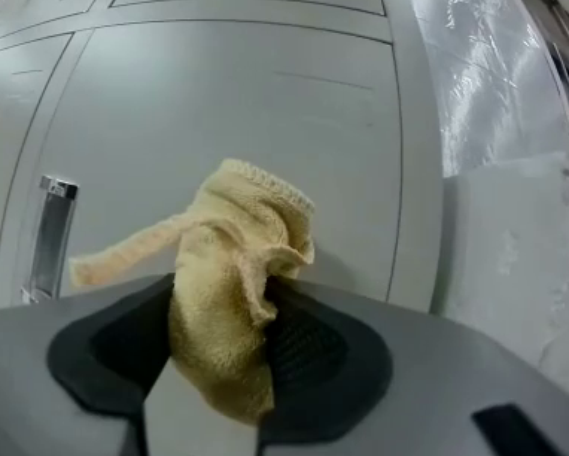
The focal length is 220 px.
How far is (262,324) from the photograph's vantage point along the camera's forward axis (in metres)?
0.093

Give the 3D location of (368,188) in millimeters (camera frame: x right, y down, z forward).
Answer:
(50, -21, 133)

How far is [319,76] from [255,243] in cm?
11.6

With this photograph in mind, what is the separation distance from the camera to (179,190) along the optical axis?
120 mm

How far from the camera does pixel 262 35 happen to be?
0.123 metres

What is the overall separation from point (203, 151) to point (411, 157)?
0.131 meters

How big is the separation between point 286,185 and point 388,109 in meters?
0.096

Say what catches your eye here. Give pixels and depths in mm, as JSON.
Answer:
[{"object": "cloth", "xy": [233, 271], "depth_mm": 86}]

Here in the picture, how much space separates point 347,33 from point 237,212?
15.6cm

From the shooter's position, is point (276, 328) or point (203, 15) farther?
point (203, 15)

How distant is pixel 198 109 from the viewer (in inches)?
4.71

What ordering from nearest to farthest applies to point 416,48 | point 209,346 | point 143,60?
point 209,346 < point 143,60 < point 416,48

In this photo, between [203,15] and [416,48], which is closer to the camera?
[203,15]

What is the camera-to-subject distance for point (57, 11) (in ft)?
0.304

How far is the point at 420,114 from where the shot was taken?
0.137m

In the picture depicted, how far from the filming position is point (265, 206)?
94 millimetres

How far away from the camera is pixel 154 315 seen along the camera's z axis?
0.248ft

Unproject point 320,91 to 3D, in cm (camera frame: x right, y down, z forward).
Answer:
(2.7, -8.4, 12.9)
